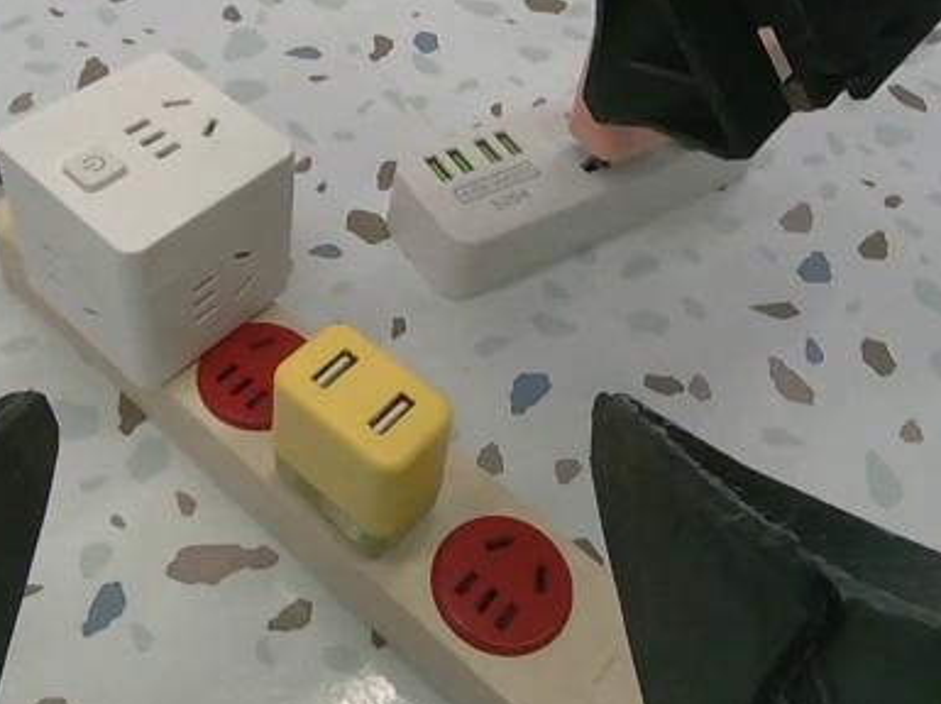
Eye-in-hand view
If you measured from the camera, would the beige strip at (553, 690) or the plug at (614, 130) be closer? The beige strip
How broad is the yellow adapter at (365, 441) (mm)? 52 millimeters
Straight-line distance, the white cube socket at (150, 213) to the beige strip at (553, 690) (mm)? 152 millimeters
